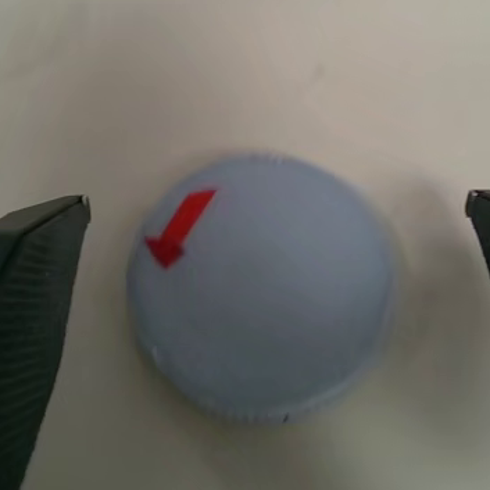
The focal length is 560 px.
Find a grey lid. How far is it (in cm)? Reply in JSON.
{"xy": [263, 321], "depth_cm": 9.3}
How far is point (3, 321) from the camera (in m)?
0.07
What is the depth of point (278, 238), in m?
0.10
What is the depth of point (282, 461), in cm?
8.5
